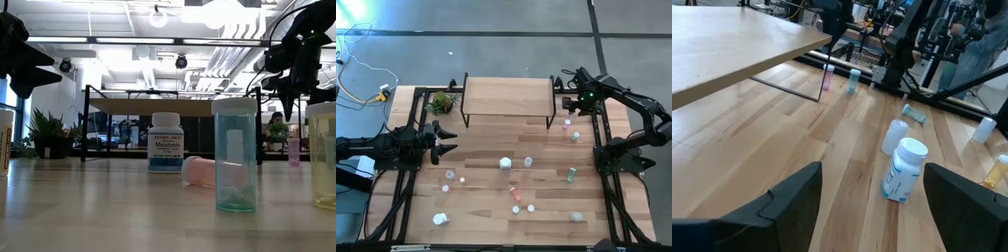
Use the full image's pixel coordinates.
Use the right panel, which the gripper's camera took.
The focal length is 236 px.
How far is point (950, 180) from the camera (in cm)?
8.4
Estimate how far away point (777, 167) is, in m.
0.329
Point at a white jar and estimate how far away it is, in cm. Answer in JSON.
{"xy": [902, 169], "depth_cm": 30.8}
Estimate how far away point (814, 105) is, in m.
0.520
